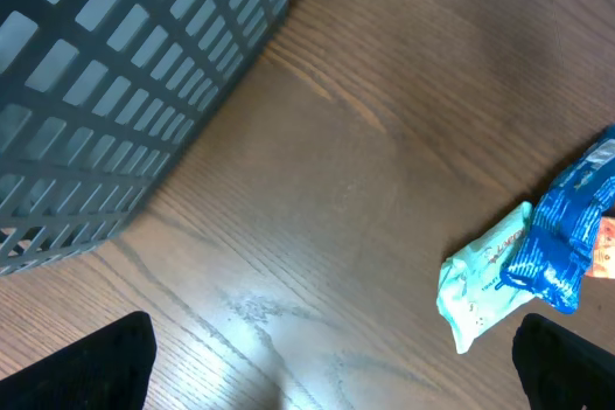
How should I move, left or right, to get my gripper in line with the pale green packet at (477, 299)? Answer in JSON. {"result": "right"}
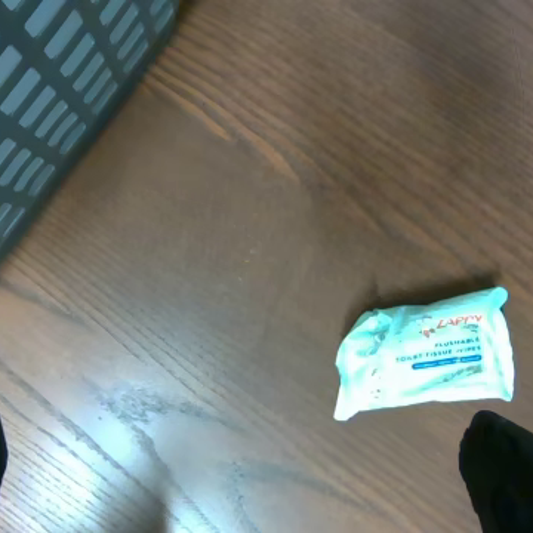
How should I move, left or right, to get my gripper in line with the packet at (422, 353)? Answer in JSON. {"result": "right"}
